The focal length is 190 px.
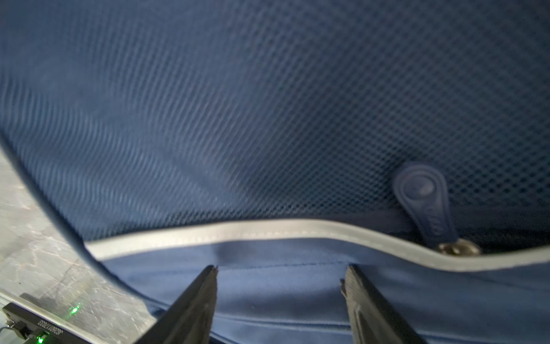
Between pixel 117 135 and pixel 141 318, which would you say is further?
pixel 141 318

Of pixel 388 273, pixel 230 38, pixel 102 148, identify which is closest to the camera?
pixel 230 38

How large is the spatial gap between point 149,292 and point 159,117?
122 mm

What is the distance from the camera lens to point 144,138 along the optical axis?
6.9 centimetres

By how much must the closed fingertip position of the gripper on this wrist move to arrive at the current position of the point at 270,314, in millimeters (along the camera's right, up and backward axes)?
(-4, -31, -20)

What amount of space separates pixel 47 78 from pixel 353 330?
0.155 metres

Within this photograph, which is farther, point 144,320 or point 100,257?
point 144,320

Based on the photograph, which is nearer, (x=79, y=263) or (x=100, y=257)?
(x=100, y=257)

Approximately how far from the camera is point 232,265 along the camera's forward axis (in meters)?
0.108

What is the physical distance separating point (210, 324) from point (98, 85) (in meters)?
0.107

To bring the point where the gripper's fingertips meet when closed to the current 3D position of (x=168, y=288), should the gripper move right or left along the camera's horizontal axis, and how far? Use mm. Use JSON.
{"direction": "left", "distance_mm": 70}

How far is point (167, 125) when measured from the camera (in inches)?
2.58

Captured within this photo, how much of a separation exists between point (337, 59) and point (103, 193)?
0.109 metres

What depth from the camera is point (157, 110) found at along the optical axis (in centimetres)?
6.3

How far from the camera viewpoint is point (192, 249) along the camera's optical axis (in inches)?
4.00

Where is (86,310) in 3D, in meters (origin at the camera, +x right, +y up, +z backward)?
(-0.249, -0.174, -0.253)

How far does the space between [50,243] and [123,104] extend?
0.799 ft

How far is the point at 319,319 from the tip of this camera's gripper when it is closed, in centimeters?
4.2

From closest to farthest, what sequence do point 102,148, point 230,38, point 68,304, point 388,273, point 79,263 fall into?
point 230,38, point 102,148, point 388,273, point 79,263, point 68,304

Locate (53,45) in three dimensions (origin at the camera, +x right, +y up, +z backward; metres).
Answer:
(-0.068, 0.035, -0.059)

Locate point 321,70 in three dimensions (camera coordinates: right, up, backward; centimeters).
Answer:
(1.3, 2.6, -5.4)

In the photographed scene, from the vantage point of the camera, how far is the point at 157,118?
6.5 centimetres

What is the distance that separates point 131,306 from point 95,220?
178 mm

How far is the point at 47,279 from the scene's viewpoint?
0.241 meters

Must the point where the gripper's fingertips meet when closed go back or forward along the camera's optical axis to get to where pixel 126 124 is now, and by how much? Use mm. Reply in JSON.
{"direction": "back", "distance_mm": 28}

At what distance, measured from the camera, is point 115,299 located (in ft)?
0.717

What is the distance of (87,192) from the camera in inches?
3.49
